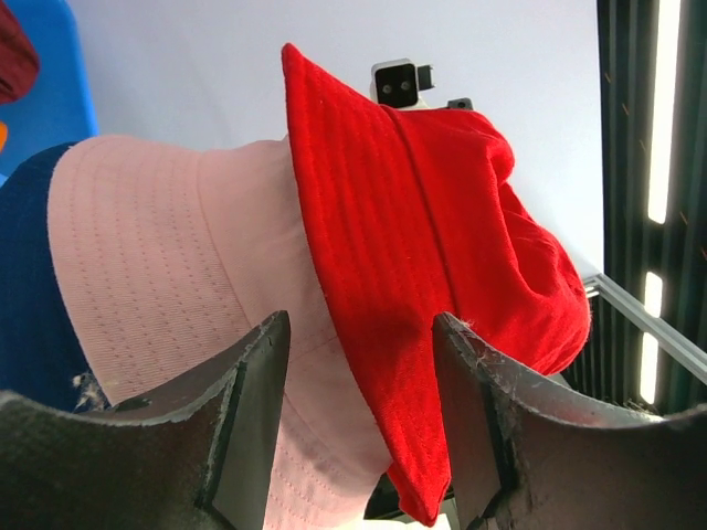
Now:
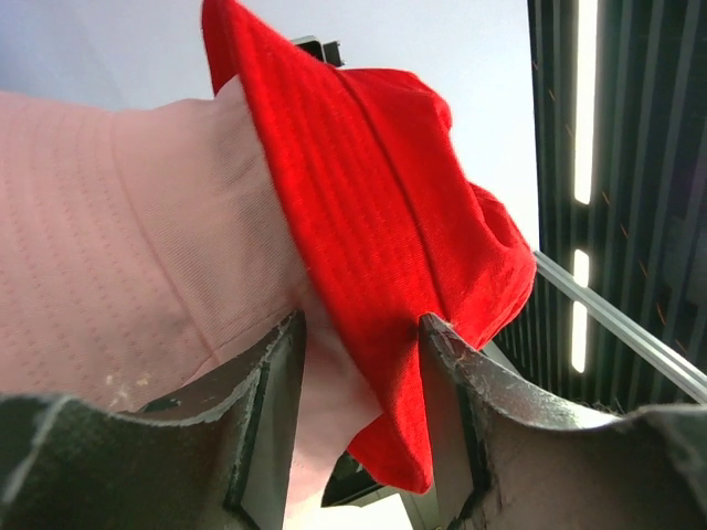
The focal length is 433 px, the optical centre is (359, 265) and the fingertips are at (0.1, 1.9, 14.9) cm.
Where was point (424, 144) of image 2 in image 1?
[467, 186]
